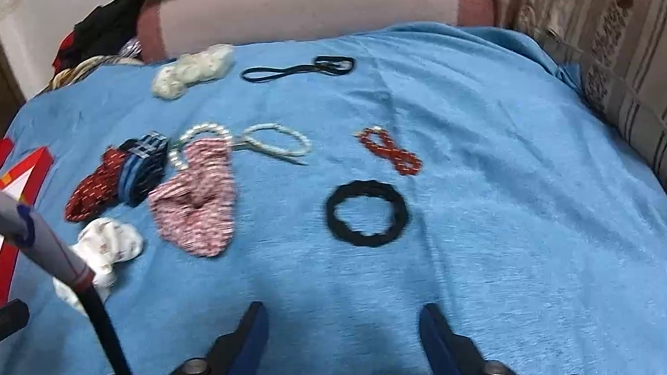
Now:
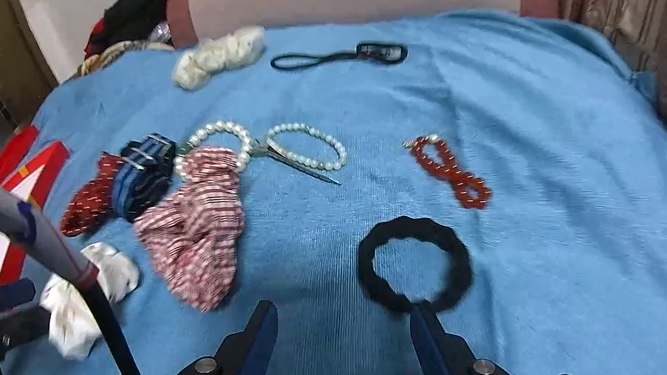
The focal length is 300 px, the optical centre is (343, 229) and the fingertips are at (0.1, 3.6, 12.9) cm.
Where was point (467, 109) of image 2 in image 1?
[404, 106]
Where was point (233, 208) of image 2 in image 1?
[231, 178]
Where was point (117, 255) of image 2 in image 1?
[124, 225]
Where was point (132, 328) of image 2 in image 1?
[139, 289]
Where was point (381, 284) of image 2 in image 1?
[343, 227]
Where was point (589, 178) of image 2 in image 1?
[507, 149]
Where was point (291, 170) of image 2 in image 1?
[267, 157]
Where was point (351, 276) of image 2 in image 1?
[321, 224]
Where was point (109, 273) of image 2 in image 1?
[118, 234]
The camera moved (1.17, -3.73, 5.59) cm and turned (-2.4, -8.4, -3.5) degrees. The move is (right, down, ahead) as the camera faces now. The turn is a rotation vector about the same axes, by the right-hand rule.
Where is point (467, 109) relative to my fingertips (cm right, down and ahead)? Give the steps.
In image 1: (404, 106)
Lens distortion: too large to triangulate
Estimated depth ≈ 21.0 cm
Right of the camera ≈ 9.8 cm
Down from the camera ≈ -9.5 cm
Offset = (right, down, depth) - fingertips = (9.8, -9.5, 21.0) - (0.1, 3.6, 12.9) = (9.7, -13.1, 8.1) cm
Would the fingertips close on that exact spot? no
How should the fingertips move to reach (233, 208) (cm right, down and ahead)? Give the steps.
In image 1: (231, 178)
Lens distortion: too large to triangulate
Estimated depth ≈ 15.3 cm
Right of the camera ≈ -5.9 cm
Down from the camera ≈ -1.1 cm
Offset = (right, down, depth) - fingertips = (-5.9, -1.1, 15.3) - (0.1, 3.6, 12.9) = (-6.0, -4.7, 2.4) cm
Would the fingertips close on that exact spot? no
